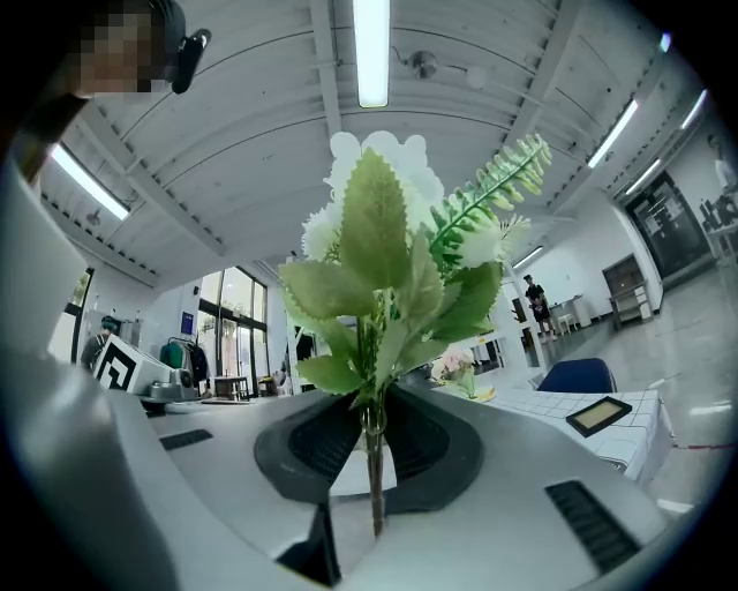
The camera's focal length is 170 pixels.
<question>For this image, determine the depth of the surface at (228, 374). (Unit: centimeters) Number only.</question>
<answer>343.9</answer>
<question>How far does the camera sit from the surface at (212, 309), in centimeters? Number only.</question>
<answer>345.9</answer>
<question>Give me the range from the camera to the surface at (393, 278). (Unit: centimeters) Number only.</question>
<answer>8.2</answer>
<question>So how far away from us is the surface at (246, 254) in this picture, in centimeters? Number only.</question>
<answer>223.5</answer>
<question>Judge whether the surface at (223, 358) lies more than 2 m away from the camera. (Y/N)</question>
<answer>Y</answer>
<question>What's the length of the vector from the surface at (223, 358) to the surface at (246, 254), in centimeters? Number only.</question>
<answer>307.8</answer>
